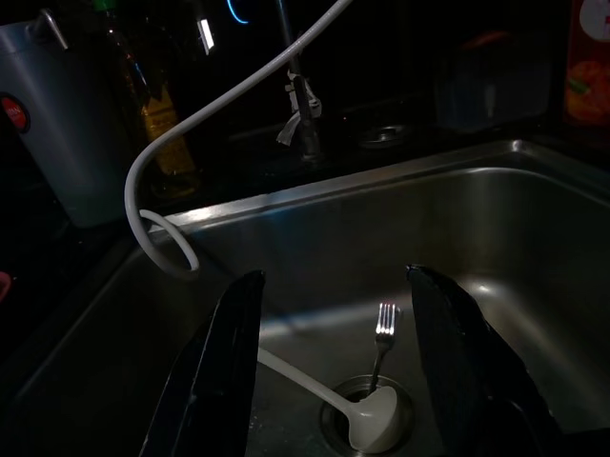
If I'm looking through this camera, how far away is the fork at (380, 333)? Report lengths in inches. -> 19.0 in
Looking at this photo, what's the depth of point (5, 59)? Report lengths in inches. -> 15.9 in
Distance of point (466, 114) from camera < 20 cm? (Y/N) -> N
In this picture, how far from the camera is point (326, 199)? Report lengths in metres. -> 0.475 m
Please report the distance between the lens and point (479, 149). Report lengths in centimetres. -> 47.0 cm
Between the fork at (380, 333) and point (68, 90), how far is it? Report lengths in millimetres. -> 469 mm
